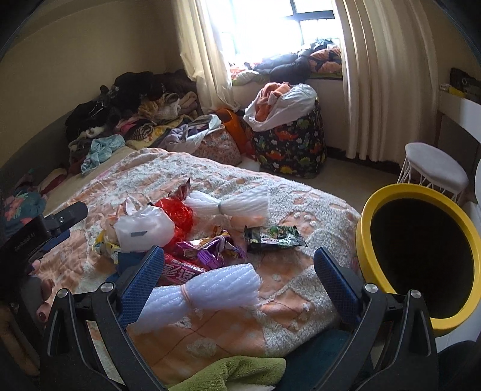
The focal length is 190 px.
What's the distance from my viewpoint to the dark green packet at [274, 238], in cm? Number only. 23.5
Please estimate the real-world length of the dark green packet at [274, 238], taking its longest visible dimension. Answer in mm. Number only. 75
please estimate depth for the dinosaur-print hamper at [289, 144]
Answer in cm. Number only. 105.7
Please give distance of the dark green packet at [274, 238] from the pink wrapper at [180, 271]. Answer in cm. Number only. 12.4
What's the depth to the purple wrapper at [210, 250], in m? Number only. 0.199
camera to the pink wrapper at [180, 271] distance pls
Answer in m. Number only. 0.189
